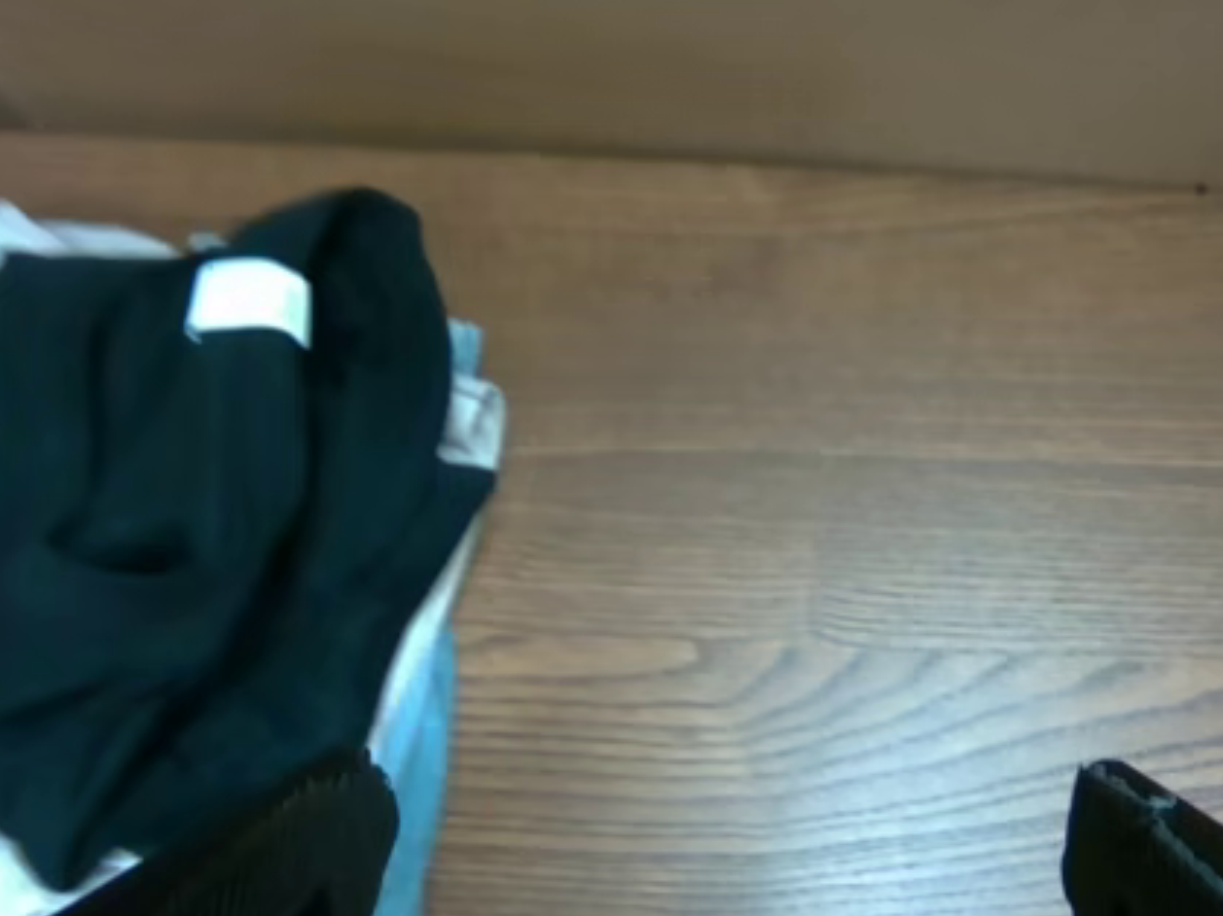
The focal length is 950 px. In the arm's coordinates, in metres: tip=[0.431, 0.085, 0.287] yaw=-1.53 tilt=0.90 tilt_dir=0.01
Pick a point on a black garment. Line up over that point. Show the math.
Black garment: at (126, 541)
Going straight down, the gripper lands at: (691, 875)
Error right in the image ≈ -0.147 m
Error up in the image ≈ 0.072 m
Image right, in the arm's axes = (cos(yaw), sin(yaw)) = (cos(-1.53), sin(-1.53)) = (0.041, -0.999)
Image up, in the arm's axes = (-sin(yaw), cos(yaw)) = (0.999, 0.041)
Move = error right × image right + error up × image up = -0.147 × (0.041, -0.999) + 0.072 × (0.999, 0.041) = (0.066, 0.150) m
New position = tip + move = (0.431, 0.085) + (0.066, 0.150) = (0.497, 0.235) m
Distance to move = √(0.066² + 0.150²) = 0.164 m
Lined up already (within 0.02 m)? 0.164 ≥ 0.02, so no
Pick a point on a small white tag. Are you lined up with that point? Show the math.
Small white tag: at (249, 293)
Going straight down, the gripper lands at: (691, 875)
Error right in the image ≈ -0.141 m
Error up in the image ≈ 0.158 m
Image right, in the arm's axes = (cos(yaw), sin(yaw)) = (cos(-1.53), sin(-1.53)) = (0.041, -0.999)
Image up, in the arm's axes = (-sin(yaw), cos(yaw)) = (0.999, 0.041)
Move = error right × image right + error up × image up = -0.141 × (0.041, -0.999) + 0.158 × (0.999, 0.041) = (0.152, 0.147) m
New position = tip + move = (0.431, 0.085) + (0.152, 0.147) = (0.583, 0.232) m
Distance to move = √(0.152² + 0.147²) = 0.211 m
Lined up (within 0.02 m)? 0.211 ≥ 0.02, so no
